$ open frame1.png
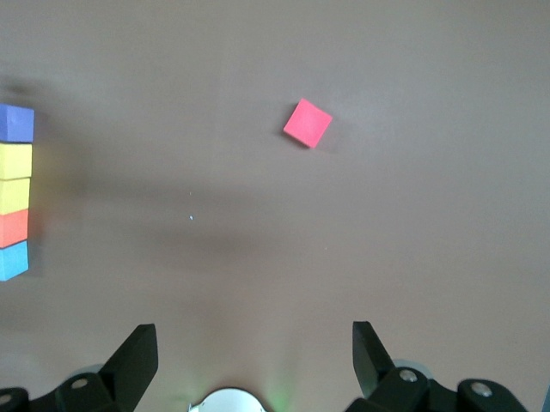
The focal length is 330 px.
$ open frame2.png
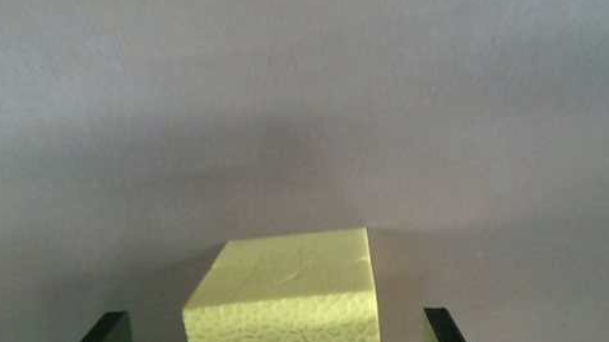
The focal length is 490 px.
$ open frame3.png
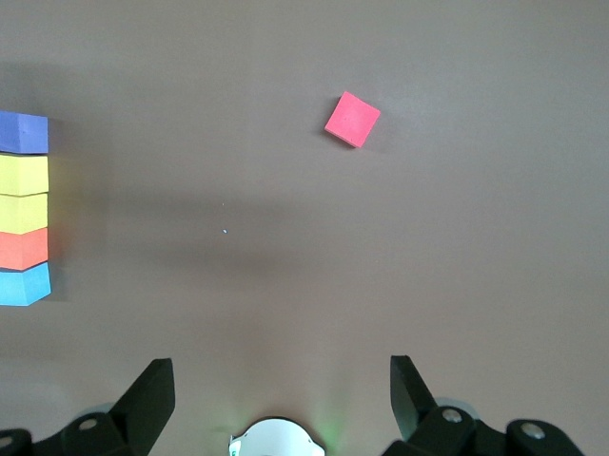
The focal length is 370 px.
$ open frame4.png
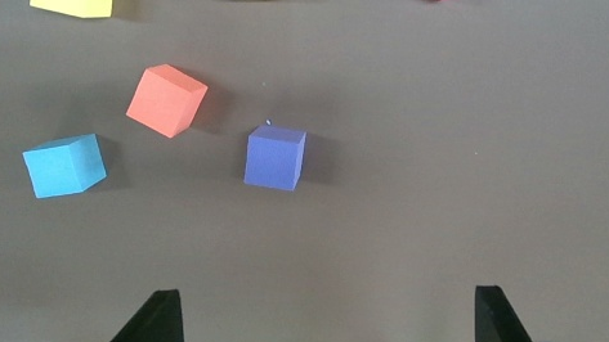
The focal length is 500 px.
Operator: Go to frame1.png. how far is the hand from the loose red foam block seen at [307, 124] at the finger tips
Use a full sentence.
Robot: The distance from the fingertips to the loose red foam block seen at [307, 124] is 443 mm.
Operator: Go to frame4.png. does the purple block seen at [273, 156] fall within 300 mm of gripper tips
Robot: No.
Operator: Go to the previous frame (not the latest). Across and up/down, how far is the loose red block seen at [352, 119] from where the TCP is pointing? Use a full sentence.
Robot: Lining the jaws up with the loose red block seen at [352, 119] requires a translation of 81 mm to the right and 176 mm up.
